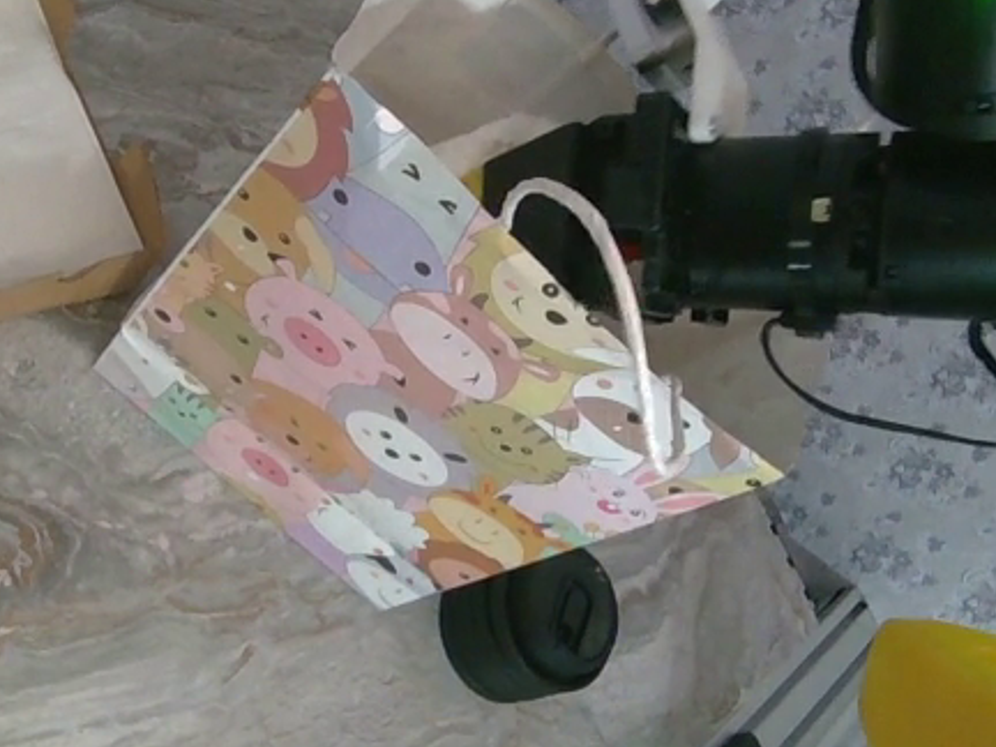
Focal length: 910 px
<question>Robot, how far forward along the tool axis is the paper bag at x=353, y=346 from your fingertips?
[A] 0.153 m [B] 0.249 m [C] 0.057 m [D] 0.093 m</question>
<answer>B</answer>
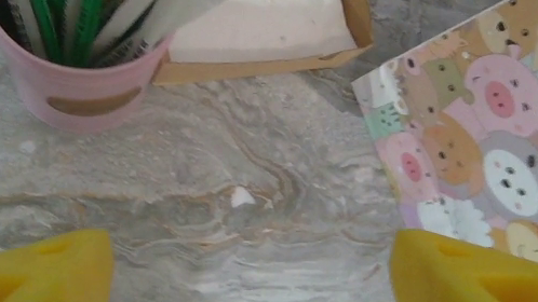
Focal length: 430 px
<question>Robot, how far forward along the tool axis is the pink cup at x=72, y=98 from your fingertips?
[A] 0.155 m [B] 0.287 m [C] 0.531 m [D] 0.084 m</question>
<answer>A</answer>
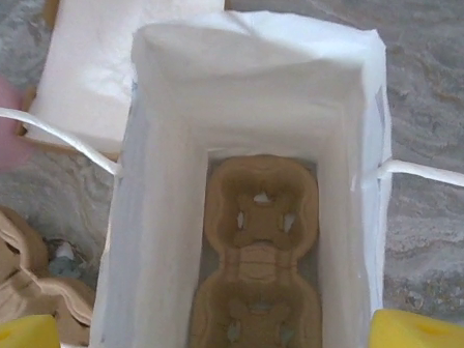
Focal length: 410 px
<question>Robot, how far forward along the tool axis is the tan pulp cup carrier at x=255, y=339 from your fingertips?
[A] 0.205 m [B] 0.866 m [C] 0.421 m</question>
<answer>A</answer>
